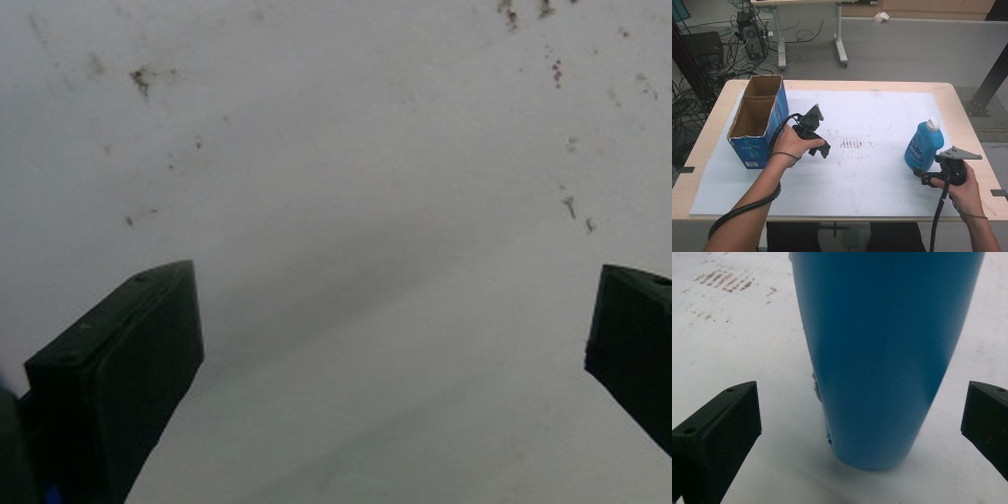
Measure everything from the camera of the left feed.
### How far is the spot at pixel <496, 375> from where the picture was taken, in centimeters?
15.6

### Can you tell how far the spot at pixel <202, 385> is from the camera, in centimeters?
14.8

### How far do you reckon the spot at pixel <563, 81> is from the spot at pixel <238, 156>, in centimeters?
11.1

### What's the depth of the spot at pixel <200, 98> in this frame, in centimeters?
14.2

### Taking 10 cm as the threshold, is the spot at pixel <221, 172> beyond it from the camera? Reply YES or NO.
YES.

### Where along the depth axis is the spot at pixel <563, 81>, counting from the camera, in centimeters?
15.0

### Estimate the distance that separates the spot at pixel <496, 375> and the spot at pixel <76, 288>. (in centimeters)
14.0

